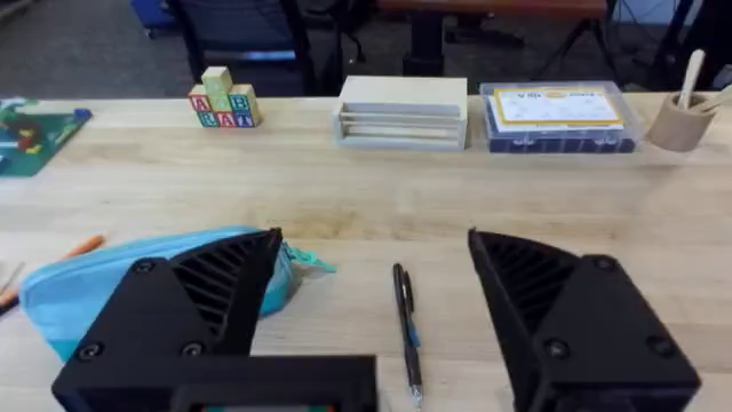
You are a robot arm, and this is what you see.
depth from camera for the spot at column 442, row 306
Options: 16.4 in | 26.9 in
16.4 in

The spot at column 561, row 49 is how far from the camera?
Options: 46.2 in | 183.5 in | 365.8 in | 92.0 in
92.0 in

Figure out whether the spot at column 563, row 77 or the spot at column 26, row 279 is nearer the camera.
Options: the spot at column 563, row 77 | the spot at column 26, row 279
the spot at column 26, row 279

